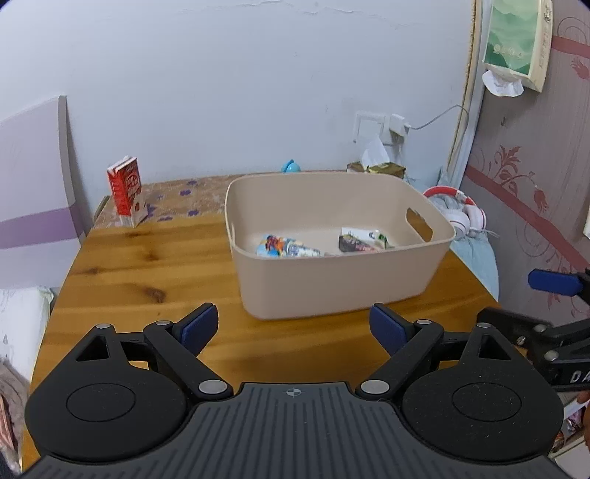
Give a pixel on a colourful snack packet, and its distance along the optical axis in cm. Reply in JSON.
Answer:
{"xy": [284, 248], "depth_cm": 42.2}

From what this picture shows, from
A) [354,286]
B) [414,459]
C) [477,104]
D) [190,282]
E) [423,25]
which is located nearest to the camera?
[414,459]

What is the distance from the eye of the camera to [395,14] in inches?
20.14

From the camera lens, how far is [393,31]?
1.779 ft

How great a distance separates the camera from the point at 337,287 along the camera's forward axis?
12.00 inches

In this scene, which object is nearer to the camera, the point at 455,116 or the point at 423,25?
the point at 423,25

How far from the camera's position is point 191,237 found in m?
0.474

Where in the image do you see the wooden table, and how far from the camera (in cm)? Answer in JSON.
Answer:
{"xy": [140, 273], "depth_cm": 38.9}

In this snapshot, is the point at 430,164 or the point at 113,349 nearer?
the point at 113,349

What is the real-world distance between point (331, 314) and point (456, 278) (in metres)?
0.251

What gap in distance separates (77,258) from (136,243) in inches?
5.17

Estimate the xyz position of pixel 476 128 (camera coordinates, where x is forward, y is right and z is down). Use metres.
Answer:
(0.704, 0.601, -0.370)

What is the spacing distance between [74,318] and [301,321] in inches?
13.31

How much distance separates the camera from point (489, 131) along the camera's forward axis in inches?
25.68

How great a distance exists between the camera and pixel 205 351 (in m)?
0.297

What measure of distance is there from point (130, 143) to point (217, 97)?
0.255m

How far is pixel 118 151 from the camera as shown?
1.923 ft

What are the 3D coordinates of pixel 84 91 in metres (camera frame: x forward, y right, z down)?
(0.458, -0.526, -0.374)

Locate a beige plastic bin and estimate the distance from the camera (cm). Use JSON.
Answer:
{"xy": [332, 287], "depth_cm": 30.3}

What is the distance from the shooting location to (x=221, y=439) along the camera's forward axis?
43 millimetres
